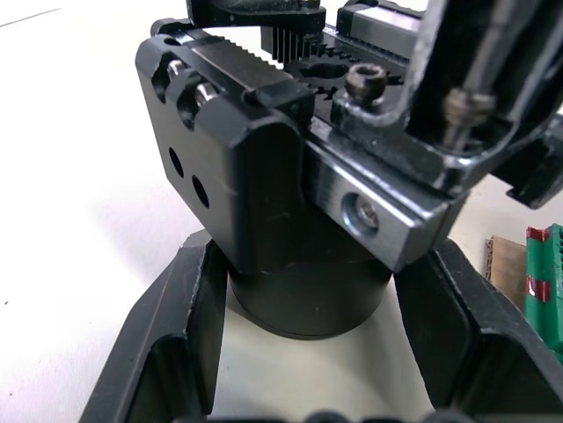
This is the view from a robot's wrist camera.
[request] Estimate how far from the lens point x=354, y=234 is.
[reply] Roughly 0.055 meters.
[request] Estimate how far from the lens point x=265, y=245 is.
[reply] Roughly 0.063 meters.
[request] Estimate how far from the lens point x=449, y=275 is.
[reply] Roughly 0.066 meters.
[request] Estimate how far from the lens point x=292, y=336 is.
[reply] Roughly 0.092 meters.
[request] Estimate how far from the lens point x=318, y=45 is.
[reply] Roughly 0.078 meters.
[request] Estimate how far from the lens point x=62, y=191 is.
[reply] Roughly 0.123 meters.
